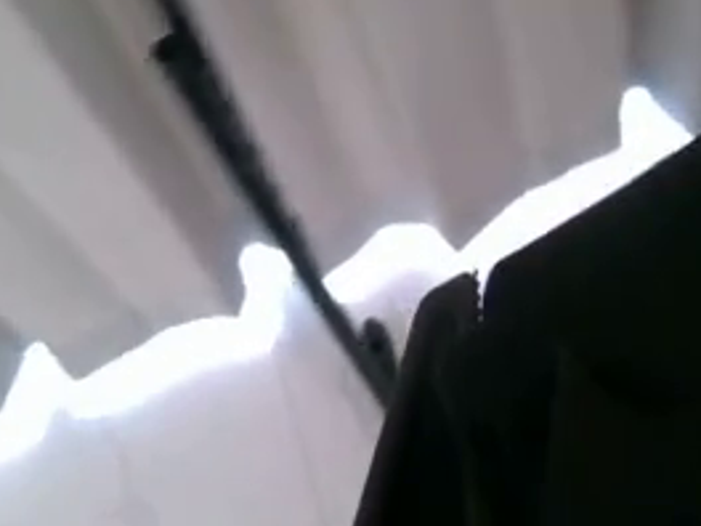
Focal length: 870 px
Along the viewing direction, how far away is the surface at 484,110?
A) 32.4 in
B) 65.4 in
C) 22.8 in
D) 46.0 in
D)
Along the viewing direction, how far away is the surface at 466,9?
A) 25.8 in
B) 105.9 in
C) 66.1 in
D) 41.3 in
D)
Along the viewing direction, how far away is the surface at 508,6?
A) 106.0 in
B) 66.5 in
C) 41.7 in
C)
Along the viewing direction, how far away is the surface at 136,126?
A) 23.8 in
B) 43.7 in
B)
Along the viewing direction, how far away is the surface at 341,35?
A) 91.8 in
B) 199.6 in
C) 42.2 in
C)
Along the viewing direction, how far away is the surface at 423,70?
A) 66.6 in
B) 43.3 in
B)
